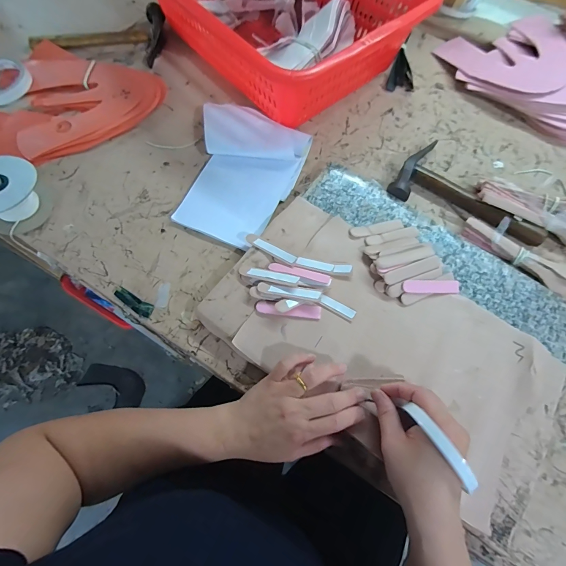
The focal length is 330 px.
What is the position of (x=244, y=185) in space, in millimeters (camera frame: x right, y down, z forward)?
(-57, -145, 476)

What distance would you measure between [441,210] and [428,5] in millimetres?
290

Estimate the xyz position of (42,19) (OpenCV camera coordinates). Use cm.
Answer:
(-46.5, -51.0, 61.1)

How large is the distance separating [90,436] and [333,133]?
521 mm

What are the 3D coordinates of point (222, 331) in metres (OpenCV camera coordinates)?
(-0.071, 0.057, 0.387)

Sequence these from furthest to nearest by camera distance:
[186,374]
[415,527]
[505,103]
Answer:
[186,374] > [505,103] > [415,527]

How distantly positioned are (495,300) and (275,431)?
318 millimetres

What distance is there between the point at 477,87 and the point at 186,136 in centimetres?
50.4

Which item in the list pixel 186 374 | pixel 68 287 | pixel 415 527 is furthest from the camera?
pixel 186 374

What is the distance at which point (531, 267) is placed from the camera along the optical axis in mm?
440

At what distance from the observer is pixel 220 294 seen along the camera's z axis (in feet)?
1.32

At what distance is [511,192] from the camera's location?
18.51 inches

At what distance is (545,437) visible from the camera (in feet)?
1.18

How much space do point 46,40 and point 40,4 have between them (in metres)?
0.17

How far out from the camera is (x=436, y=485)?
0.912 ft

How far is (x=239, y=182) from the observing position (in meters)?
0.48

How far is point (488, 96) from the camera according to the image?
557 mm

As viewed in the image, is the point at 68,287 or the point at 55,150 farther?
the point at 68,287

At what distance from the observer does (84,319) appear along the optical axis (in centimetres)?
110.6

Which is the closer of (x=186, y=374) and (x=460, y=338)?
(x=460, y=338)

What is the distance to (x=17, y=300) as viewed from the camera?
3.617ft

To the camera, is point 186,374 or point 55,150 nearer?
point 55,150

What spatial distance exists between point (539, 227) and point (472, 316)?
0.18 meters
